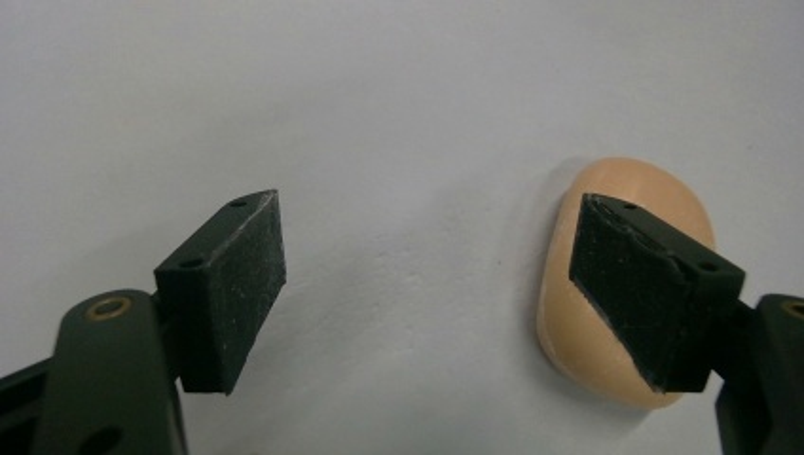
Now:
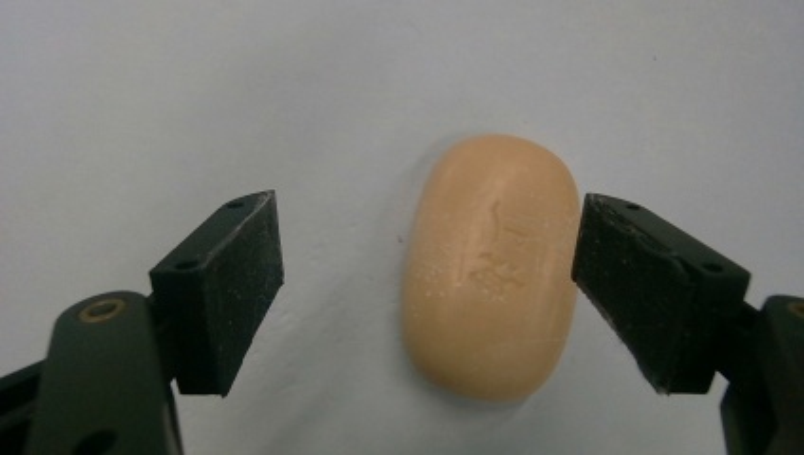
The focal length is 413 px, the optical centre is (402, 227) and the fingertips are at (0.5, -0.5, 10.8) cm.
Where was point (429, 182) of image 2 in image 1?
[570, 194]
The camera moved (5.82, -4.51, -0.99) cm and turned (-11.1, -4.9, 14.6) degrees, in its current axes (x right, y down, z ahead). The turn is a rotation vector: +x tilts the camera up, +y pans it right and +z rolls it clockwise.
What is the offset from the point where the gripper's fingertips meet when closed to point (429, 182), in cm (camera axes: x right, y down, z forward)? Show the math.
Same point in image 1: (570, 194)
Lens distortion: small
Without the rotation = (570, 194) rotated by (11.1, 4.9, -14.6) degrees = (596, 58)
Disparity in x = 596 - 429 = 167 px
Pixels from centre = 596 - 402 = 194 px
Depth = (focal length * move right - pixels from centre * move ahead) / disparity = (413 * 5.82 - 194 * (-0.99)) / 167 = (2403.66 - (-192.06)) / 167 = 2595.72 / 167 = 15.5 cm
Right of the camera = (x - centre x) * depth / focal length = (429 - 402) * 15.5 / 413 = 1.0 cm
Down from the camera = (y - centre y) * depth / focal length = (182 - 227) * 15.5 / 413 = -1.7 cm
Offset = (right, down, depth) - fingertips = (1.0, -1.7, 15.5) - (0.5, -0.5, 10.8) = (0.5, -1.2, 4.7) cm
Between the fingers? no
